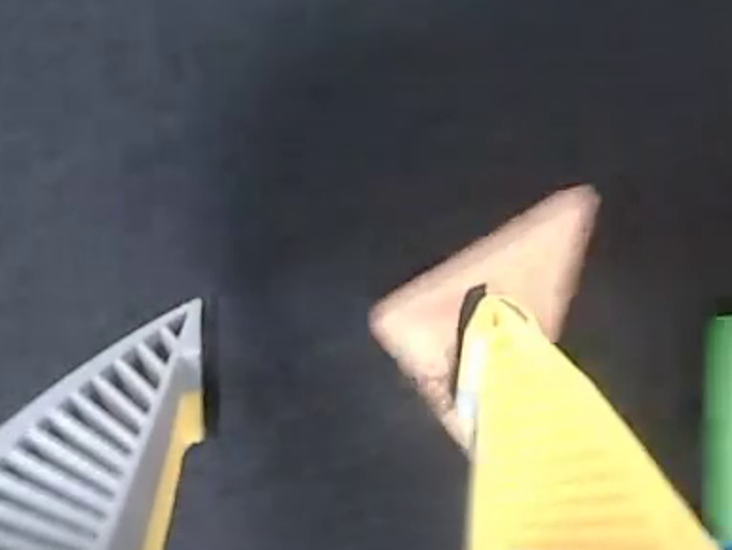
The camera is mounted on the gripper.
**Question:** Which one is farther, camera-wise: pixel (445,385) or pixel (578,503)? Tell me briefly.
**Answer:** Pixel (445,385).

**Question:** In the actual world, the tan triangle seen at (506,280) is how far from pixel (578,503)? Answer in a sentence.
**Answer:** It's about 1.6 inches.

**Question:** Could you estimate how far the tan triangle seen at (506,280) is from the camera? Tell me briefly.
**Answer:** Maybe 5.0 inches.

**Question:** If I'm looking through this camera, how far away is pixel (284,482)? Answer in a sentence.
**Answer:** The camera is 5.4 inches from pixel (284,482).

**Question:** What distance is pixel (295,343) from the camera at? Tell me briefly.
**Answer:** About 5.1 inches from the camera.

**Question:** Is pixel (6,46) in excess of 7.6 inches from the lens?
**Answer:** nope

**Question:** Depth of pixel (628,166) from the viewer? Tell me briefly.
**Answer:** About 4.8 inches.

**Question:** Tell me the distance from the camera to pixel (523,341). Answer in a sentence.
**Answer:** The depth is 4.7 inches.

